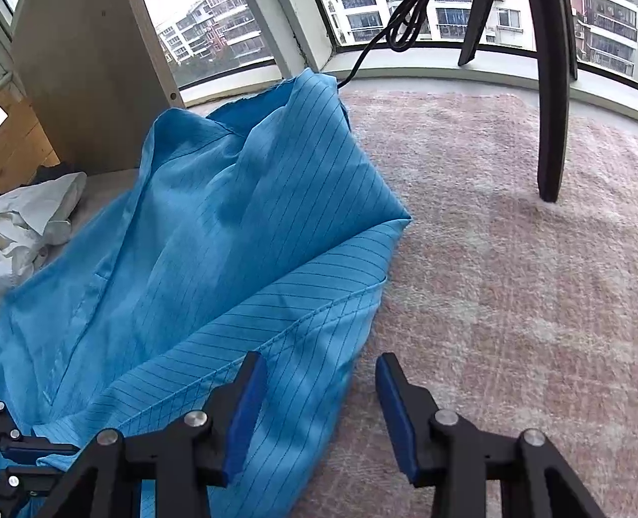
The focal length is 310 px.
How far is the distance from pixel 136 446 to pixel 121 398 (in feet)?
0.318

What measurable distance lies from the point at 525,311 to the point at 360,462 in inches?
3.64

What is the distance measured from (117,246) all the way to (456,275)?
256mm

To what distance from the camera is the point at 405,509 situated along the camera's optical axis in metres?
0.084

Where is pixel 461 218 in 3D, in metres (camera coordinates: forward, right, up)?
(0.145, 0.072, 0.021)

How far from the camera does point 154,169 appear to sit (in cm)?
24.3

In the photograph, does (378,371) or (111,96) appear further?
(111,96)

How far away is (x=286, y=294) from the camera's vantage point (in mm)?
135

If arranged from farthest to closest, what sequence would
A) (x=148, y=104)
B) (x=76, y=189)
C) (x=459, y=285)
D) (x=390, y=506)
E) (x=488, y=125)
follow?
(x=76, y=189) > (x=148, y=104) > (x=488, y=125) > (x=459, y=285) > (x=390, y=506)

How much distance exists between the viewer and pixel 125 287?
20.6 centimetres

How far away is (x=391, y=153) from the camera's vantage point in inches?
7.38

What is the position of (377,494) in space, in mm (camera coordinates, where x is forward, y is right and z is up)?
(91, 22, -88)

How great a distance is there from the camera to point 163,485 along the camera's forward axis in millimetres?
47

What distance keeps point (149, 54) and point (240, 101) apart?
0.110m

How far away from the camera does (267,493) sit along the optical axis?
0.307 feet

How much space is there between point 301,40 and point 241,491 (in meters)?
0.367

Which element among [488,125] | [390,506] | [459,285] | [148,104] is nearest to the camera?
[390,506]

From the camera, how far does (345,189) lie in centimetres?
14.7

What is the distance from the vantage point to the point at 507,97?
190 mm

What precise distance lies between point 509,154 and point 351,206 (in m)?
0.109

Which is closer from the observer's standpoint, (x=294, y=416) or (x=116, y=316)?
(x=294, y=416)

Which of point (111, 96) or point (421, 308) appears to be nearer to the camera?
point (421, 308)

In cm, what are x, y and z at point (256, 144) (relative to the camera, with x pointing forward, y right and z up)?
(17.8, -3.8, 7.0)
